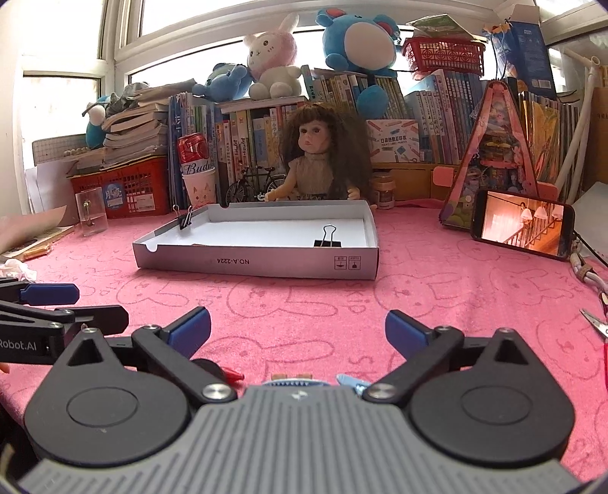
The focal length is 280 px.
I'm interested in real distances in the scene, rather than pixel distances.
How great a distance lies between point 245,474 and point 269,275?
0.26m

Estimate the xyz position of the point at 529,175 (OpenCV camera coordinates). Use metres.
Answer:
(0.338, -0.098, 0.309)

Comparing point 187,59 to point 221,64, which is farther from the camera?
point 187,59

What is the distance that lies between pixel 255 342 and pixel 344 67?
624 millimetres

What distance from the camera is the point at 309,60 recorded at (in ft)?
2.14

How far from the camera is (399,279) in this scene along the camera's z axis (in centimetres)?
27.7

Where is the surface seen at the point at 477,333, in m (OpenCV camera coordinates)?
(0.136, 0.071, 0.180)

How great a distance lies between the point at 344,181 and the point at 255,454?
509mm

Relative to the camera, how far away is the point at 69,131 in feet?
2.11

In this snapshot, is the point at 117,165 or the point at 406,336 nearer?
the point at 406,336

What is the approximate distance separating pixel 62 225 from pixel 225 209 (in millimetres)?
586

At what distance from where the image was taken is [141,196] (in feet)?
2.12

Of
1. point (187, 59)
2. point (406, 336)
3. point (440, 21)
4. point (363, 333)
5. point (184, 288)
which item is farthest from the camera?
point (187, 59)

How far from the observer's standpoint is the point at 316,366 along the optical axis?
0.17 meters

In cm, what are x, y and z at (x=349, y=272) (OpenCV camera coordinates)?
(4.8, 3.0, 27.9)

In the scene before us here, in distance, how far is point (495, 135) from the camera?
0.33m

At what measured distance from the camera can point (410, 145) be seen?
557mm

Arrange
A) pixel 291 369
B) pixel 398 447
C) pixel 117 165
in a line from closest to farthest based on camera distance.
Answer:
1. pixel 398 447
2. pixel 291 369
3. pixel 117 165

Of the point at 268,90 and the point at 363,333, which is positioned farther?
the point at 268,90

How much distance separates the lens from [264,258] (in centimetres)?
28.9

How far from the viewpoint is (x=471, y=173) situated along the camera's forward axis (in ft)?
1.23

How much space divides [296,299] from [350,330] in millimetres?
65

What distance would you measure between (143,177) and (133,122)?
14.8cm
